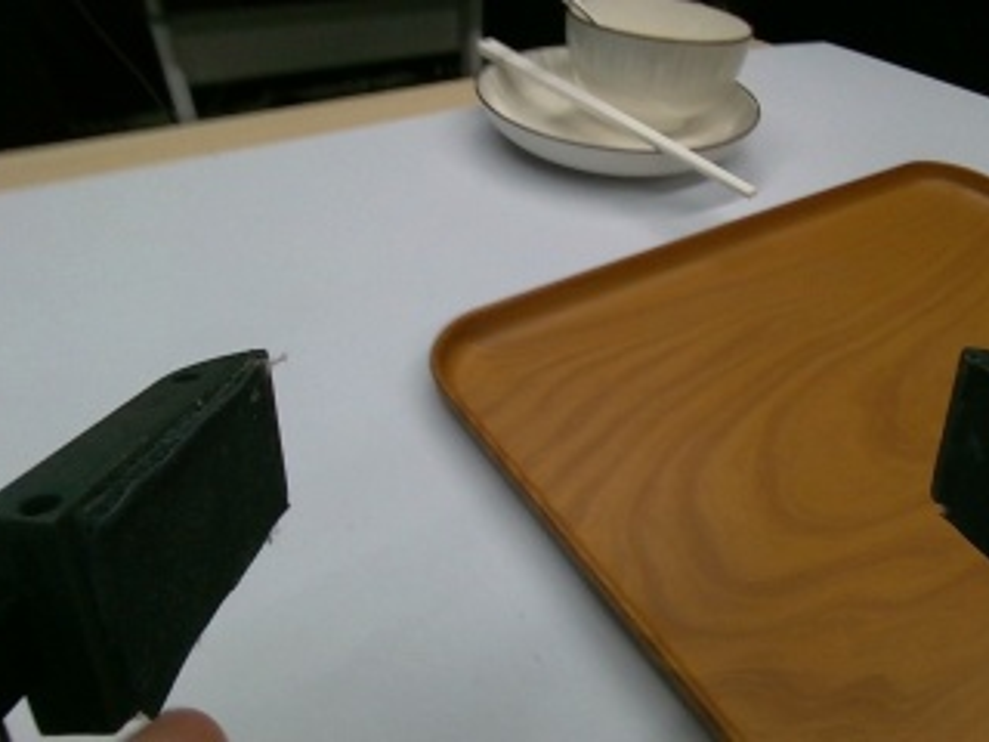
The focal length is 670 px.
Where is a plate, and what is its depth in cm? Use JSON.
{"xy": [523, 97], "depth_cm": 45.1}
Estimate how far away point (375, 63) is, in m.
1.759
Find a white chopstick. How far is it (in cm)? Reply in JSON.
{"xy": [496, 54], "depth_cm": 43.8}
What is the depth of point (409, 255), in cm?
32.1
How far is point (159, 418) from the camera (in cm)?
7.1
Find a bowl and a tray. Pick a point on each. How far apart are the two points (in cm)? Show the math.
Bowl: at (656, 51), depth: about 37.5 cm
Tray: at (696, 394), depth: about 26.0 cm
Offset in the image plane: about 18.9 cm
Depth offset = 37.5 - 26.0 = 11.5 cm
Distance = sqrt(offset in the image plane^2 + depth offset^2) = sqrt(18.9^2 + 11.5^2) = 22.1 cm
